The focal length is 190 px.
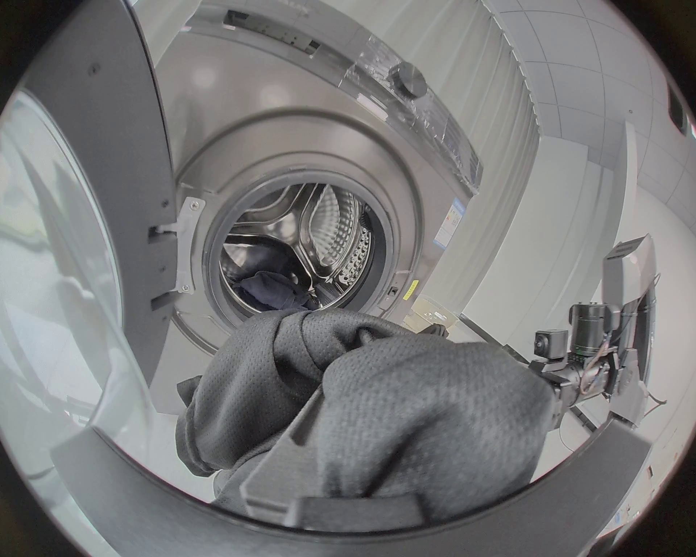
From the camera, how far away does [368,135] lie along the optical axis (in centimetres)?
21.9

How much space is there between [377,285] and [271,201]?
0.35 meters

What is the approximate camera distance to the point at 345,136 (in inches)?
8.30

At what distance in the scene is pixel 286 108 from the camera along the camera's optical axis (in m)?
0.16

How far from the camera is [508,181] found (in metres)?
1.36

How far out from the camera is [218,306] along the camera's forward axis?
0.798 ft

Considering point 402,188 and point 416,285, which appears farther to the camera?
point 416,285

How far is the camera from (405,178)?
0.28 metres

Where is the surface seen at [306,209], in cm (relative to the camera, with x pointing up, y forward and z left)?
(19.1, 50.5, 11.7)

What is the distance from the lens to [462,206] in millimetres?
368

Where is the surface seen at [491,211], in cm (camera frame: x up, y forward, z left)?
(62.1, 145.5, -135.4)

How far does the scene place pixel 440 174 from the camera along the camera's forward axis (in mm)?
296

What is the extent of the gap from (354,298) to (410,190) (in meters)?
0.25

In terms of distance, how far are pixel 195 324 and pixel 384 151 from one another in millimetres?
392

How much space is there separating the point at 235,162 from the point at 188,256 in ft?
0.42

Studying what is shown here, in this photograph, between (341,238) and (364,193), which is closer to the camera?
(364,193)

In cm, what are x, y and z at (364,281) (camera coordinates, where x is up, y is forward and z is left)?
(-0.9, 41.6, -3.5)

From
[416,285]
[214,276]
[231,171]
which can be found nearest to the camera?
[231,171]

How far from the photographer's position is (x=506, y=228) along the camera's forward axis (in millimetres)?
1785

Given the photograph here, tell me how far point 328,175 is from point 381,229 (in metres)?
0.13

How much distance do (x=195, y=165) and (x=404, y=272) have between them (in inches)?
15.53

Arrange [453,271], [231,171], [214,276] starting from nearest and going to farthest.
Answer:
[231,171], [214,276], [453,271]
